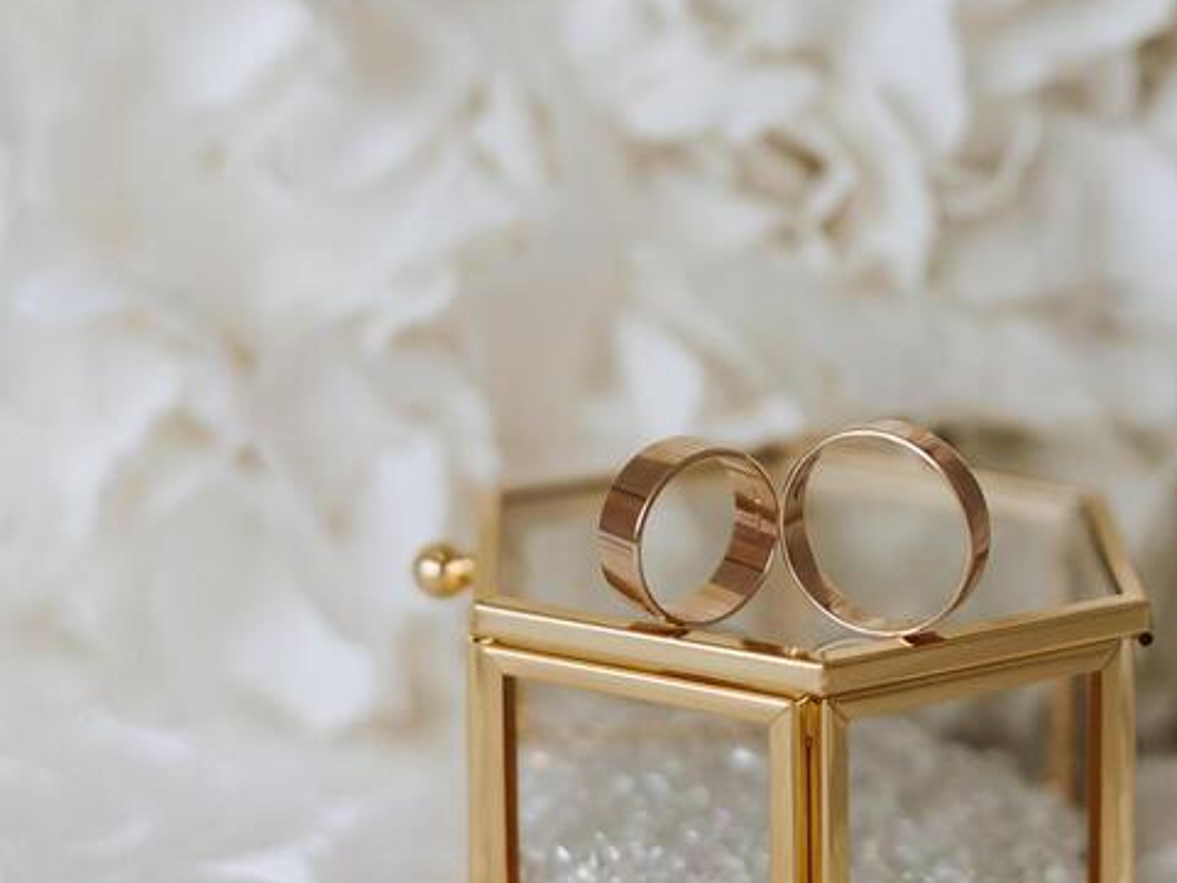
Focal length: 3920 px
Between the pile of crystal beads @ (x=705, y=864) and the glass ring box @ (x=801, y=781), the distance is 2.8 cm.
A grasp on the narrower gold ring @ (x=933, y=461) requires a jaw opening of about 2.2 cm.
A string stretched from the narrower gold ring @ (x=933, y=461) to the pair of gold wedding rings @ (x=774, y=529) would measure 1.8 cm.
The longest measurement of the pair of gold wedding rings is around 3.9 cm.
